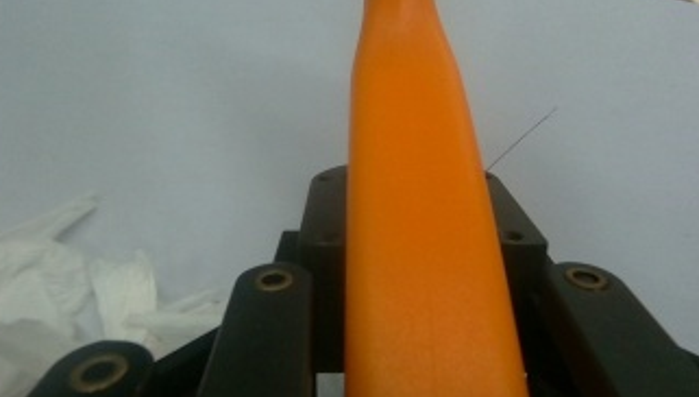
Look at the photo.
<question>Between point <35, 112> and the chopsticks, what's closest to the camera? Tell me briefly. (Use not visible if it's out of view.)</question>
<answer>not visible</answer>
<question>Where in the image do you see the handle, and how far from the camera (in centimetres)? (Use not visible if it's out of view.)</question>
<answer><417, 203>, 8 cm</answer>
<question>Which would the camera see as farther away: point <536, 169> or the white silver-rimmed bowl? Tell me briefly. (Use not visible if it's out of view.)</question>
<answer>not visible</answer>
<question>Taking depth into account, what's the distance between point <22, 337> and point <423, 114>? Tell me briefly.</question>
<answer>Around 11 cm.</answer>
